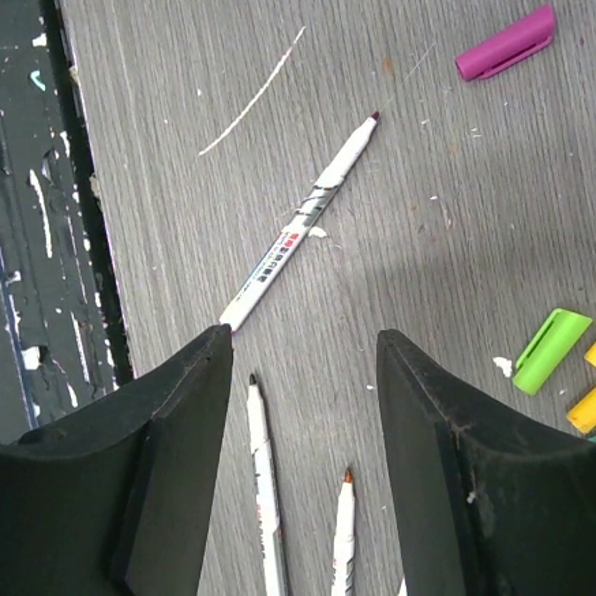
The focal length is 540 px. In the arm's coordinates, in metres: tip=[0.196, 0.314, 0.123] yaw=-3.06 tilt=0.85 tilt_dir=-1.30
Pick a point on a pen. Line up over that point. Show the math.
Pen: at (325, 187)
Spot straight below the gripper: (355, 302)
Offset right in the picture ≈ -0.013 m
Offset up in the picture ≈ 0.054 m
Picture right, in the arm's axes = (cos(yaw), sin(yaw)) = (cos(-3.06), sin(-3.06)) = (-0.997, -0.082)
Picture up, in the arm's axes = (-sin(yaw), cos(yaw)) = (0.082, -0.997)
Move = offset right · picture right + offset up · picture up = -0.013 · (-0.997, -0.082) + 0.054 · (0.082, -0.997) = (0.017, -0.053) m
Target = tip + move = (0.196, 0.314) + (0.017, -0.053) = (0.213, 0.261) m
Length of the move = √(0.017² + (-0.053)²) = 0.056 m
Already lined up (within 0.02 m)? 0.056 ≥ 0.02, so no
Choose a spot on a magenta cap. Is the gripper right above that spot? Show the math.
Magenta cap: at (525, 37)
Spot straight below the gripper: (355, 302)
Offset right in the picture ≈ 0.073 m
Offset up in the picture ≈ 0.113 m
Picture right, in the arm's axes = (cos(yaw), sin(yaw)) = (cos(-3.06), sin(-3.06)) = (-0.997, -0.082)
Picture up, in the arm's axes = (-sin(yaw), cos(yaw)) = (0.082, -0.997)
Move = offset right · picture right + offset up · picture up = 0.073 · (-0.997, -0.082) + 0.113 · (0.082, -0.997) = (-0.064, -0.119) m
Target = tip + move = (0.196, 0.314) + (-0.064, -0.119) = (0.132, 0.195) m
Length of the move = √((-0.064)² + (-0.119)²) = 0.135 m
Lined up (within 0.02 m)? 0.135 ≥ 0.02, so no
